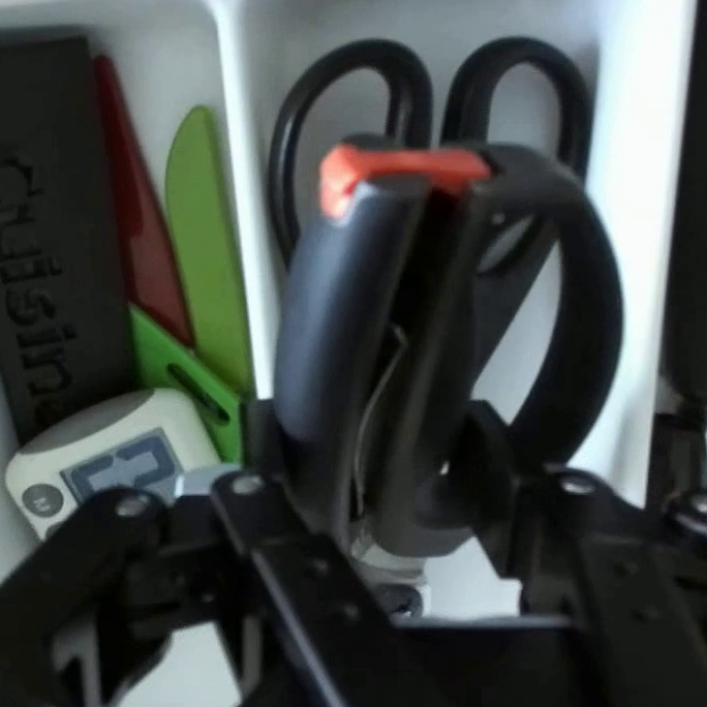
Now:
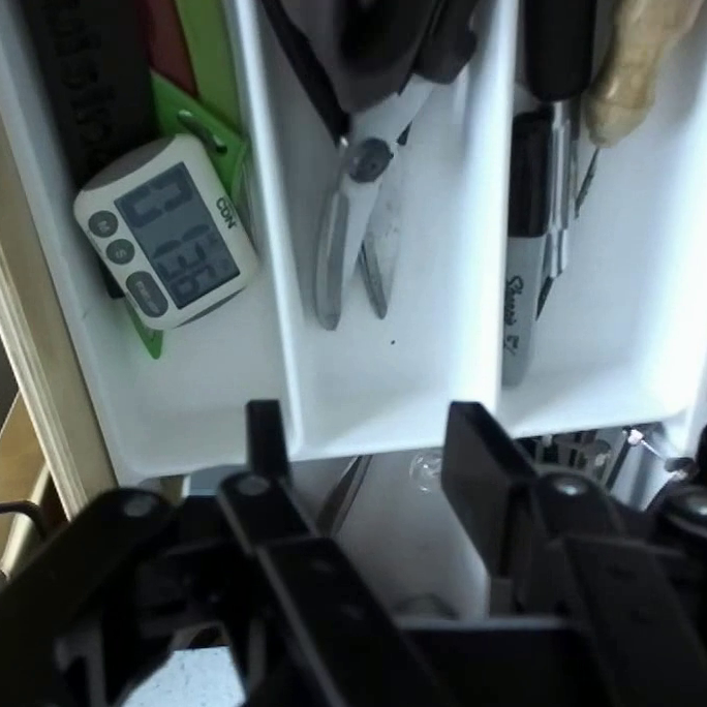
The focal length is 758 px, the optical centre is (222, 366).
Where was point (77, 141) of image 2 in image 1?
[22, 387]
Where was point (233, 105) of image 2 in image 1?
[241, 363]
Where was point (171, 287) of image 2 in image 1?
hidden
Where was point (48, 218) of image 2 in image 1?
out of view
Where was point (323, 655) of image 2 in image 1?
on the gripper
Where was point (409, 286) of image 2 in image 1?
hidden
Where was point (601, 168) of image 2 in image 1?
out of view
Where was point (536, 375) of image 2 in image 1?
out of view
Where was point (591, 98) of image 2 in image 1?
out of view
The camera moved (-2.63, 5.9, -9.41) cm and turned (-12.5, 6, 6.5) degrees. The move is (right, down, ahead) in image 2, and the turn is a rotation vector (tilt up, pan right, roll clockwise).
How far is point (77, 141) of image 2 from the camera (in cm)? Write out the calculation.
Same point in image 1: (22, 387)
Lens distortion: small
Corrected for the turn = (22, 387) rotated by (12.5, -6, -6.5) degrees = (-75, 247)
Shift in x = -75 - 77 = -152 px
Pixels from centre = -75 - 222 = -297 px
Depth = (focal length * move right - pixels from centre * move ahead) / shift = (758 * (-2.63) - (-297) * (-9.41)) / (-152) = (-1993.54 - 2794.77) / (-152) = -4788.31 / (-152) = 31.5 cm
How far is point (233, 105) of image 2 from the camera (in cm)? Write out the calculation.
Same point in image 1: (241, 363)
Lens distortion: small
Corrected for the turn = (241, 363) rotated by (12.5, -6, -6.5) degrees = (151, 197)
Shift in y = 197 - 105 = 92 px
Pixels from centre = 197 - 366 = -169 px
Depth = (focal length * move down - pixels from centre * move ahead) / shift = (758 * 5.9 - (-169) * (-9.41)) / 92 = (4472.2 - 1590.29) / 92 = 2881.91 / 92 = 31.3 cm
